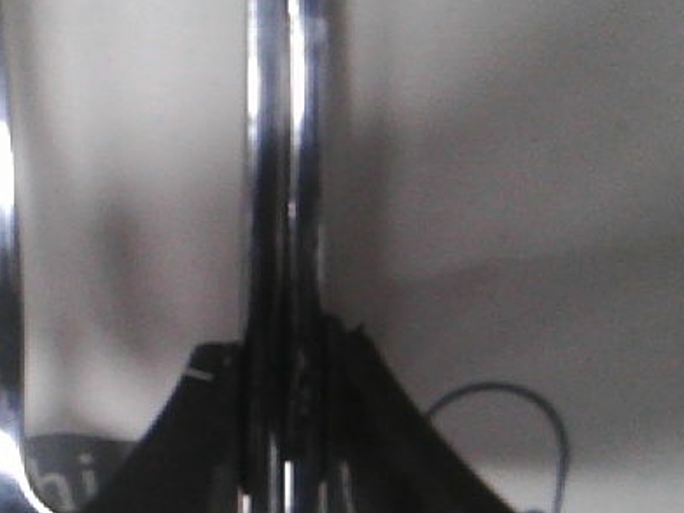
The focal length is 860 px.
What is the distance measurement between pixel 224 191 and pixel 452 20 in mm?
38

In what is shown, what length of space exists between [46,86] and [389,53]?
0.152 ft

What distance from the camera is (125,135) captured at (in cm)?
11.6

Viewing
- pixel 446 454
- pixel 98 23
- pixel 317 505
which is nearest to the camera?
pixel 446 454

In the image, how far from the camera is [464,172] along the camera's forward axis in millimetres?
119

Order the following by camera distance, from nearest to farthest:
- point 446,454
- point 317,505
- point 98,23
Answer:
point 446,454 < point 98,23 < point 317,505

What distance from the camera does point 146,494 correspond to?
79mm

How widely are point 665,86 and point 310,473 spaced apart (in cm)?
7.2

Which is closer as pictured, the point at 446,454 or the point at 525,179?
the point at 446,454

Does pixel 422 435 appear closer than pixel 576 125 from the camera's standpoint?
Yes

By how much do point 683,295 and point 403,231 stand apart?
0.132 ft

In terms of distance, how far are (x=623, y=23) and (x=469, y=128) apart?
2.3cm

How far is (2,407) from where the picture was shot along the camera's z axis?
0.419 feet

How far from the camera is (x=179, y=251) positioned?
0.403 ft

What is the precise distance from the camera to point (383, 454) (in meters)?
0.087

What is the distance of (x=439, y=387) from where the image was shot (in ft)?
0.434

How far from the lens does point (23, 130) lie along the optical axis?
11.5cm

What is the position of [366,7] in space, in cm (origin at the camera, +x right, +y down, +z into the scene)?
(0.3, -3.2, 11.0)

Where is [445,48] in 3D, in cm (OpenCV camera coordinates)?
(1.4, -2.7, 11.3)

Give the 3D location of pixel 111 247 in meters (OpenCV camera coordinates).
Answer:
(-0.033, -0.001, 0.122)

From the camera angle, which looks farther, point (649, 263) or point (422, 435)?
point (649, 263)

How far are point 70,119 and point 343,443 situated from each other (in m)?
0.056

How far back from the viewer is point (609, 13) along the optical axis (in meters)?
0.112
